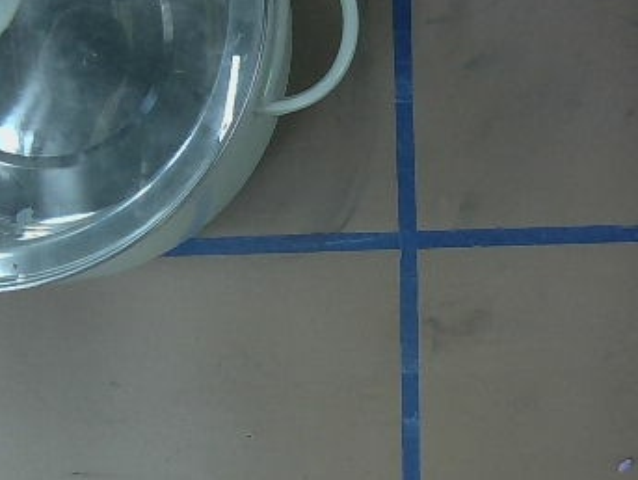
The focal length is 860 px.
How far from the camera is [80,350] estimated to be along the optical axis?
1.593 ft

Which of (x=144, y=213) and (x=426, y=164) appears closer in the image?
(x=144, y=213)

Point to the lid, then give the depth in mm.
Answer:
(82, 110), 381 mm

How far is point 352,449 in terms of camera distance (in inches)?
19.13

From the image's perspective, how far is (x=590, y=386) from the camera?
48.2 centimetres

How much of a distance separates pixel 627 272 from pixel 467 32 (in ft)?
0.53

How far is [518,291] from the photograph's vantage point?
479 millimetres

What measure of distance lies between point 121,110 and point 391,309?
0.618ft

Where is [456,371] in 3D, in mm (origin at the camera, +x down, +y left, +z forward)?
(74, -78, 482)

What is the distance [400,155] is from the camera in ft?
1.56

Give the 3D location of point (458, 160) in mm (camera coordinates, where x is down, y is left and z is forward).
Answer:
(-44, -77, 476)

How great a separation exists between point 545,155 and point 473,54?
68mm

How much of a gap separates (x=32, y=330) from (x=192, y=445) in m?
0.11

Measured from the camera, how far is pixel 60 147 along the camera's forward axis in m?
0.38

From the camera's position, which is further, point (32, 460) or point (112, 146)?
point (32, 460)

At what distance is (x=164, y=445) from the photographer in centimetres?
48.8

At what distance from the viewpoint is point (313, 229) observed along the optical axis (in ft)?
1.57

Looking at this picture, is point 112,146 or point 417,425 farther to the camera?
point 417,425
